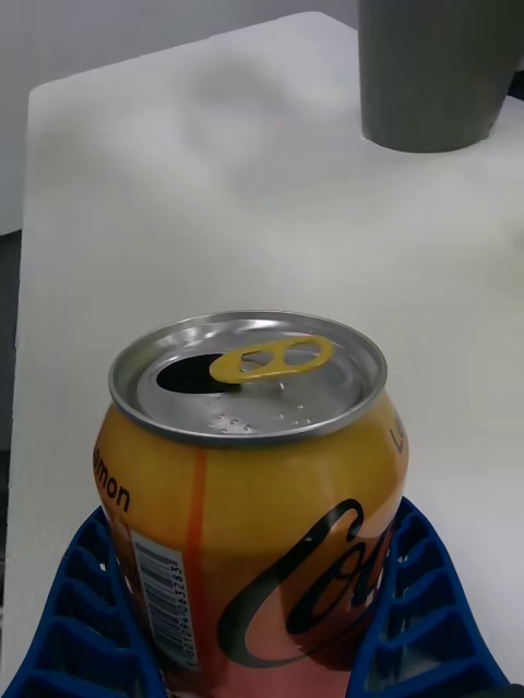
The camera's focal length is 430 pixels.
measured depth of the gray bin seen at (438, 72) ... 42.6 cm
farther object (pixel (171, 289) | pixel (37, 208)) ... Pixel (37, 208)
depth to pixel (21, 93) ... 119.5 cm
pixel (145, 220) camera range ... 48.6 cm
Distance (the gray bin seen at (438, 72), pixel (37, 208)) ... 48.5 cm
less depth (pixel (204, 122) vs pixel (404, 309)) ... Pixel (404, 309)
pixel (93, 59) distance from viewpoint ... 114.9 cm
